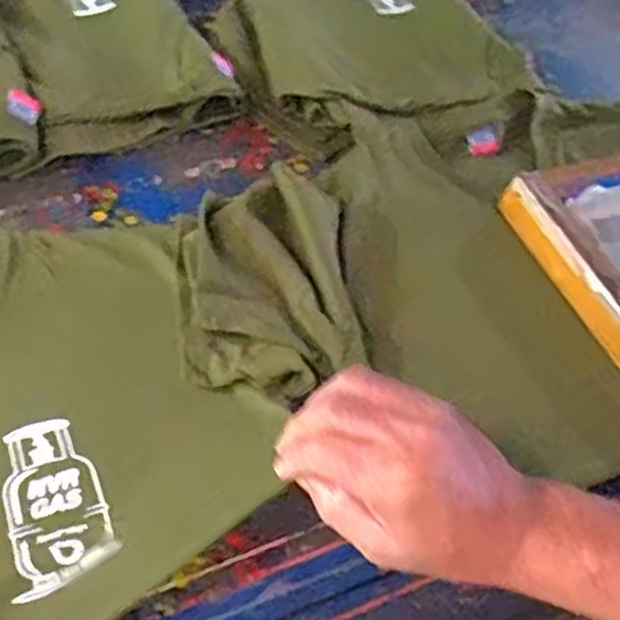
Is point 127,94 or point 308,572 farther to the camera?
point 127,94

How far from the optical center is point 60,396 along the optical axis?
1.975 ft

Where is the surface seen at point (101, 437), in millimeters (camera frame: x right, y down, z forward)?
(-160, 97, 598)

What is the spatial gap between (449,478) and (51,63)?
0.599 m

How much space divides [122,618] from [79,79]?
52.1 centimetres

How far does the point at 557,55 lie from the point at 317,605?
765 mm

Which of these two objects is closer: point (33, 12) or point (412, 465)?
point (412, 465)

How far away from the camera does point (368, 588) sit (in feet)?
1.762

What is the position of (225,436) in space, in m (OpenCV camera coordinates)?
(-0.064, 0.096, 0.602)

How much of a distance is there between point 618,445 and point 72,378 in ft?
1.405

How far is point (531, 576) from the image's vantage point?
42.1 centimetres

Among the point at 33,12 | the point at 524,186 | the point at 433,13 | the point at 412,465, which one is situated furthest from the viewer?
the point at 433,13

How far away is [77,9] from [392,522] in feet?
2.241

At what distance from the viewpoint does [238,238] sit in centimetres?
66.5

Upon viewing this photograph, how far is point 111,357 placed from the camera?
617 millimetres

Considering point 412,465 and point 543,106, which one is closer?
point 412,465

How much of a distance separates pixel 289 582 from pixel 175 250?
0.290 meters

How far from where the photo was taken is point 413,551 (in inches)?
16.34

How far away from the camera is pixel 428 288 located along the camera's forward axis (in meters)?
0.730

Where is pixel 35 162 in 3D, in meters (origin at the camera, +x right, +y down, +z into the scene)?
(-0.243, -0.131, 0.696)

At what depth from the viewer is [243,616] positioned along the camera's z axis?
0.522 m

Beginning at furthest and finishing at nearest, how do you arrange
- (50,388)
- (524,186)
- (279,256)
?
(524,186)
(279,256)
(50,388)

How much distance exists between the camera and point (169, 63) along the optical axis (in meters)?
0.791
